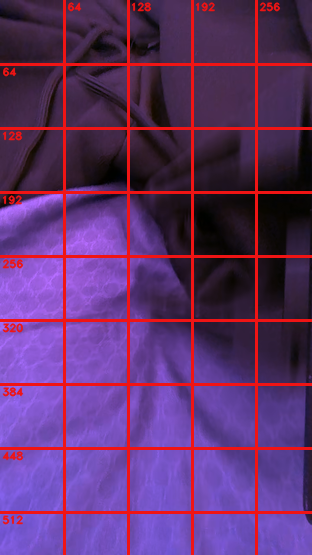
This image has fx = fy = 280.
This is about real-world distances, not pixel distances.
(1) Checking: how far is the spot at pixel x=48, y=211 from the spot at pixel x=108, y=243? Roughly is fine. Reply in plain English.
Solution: Somewhere around 3 centimeters.
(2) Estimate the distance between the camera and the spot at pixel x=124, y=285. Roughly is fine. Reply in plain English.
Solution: Estimated at 12 centimeters.
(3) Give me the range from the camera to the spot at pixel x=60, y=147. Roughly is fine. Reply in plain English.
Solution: I'd say 12 centimeters.
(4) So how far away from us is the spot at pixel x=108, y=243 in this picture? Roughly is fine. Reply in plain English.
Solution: Estimated at 13 centimeters.
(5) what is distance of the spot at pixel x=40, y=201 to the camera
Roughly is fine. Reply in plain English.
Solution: 13 centimeters from the camera.
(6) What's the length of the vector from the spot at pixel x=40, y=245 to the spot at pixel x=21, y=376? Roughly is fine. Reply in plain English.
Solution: My estimate is 6 centimeters.
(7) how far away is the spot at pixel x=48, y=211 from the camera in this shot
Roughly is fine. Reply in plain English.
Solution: About 13 centimeters from the camera.
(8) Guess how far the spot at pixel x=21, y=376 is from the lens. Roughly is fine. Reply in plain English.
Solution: I'd say 11 centimeters.
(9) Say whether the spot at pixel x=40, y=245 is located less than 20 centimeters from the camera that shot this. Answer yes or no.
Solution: yes
